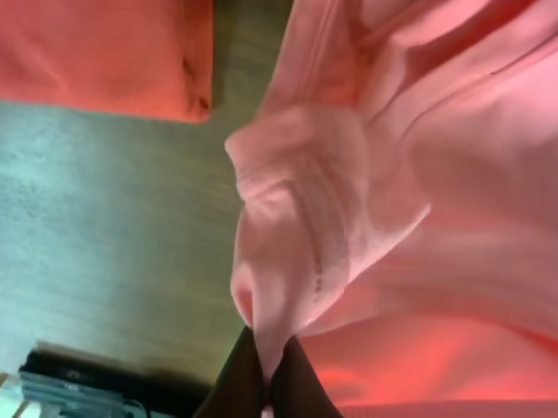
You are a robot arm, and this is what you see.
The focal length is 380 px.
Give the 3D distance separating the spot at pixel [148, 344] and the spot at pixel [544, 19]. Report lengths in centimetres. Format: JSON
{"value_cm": 35.1}

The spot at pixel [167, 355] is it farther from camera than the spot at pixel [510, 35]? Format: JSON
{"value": true}

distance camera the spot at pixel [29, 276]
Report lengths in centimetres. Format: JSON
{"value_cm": 29.2}

